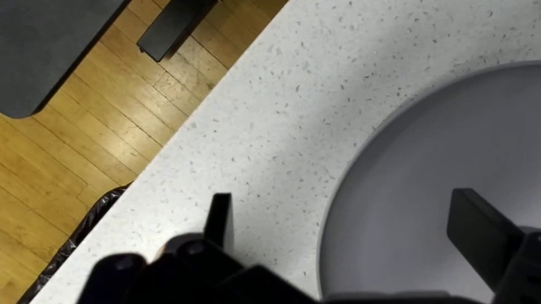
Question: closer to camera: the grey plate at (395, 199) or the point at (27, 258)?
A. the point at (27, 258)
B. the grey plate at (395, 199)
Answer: B. the grey plate at (395, 199)

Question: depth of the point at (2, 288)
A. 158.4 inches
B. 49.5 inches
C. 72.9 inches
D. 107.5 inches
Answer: B. 49.5 inches

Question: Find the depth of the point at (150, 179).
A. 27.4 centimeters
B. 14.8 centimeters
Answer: A. 27.4 centimeters

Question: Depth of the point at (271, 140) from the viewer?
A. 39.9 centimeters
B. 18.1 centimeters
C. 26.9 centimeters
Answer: C. 26.9 centimeters

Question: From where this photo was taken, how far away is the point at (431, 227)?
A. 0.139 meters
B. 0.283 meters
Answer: B. 0.283 meters

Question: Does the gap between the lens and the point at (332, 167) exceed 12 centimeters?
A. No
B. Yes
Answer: B. Yes

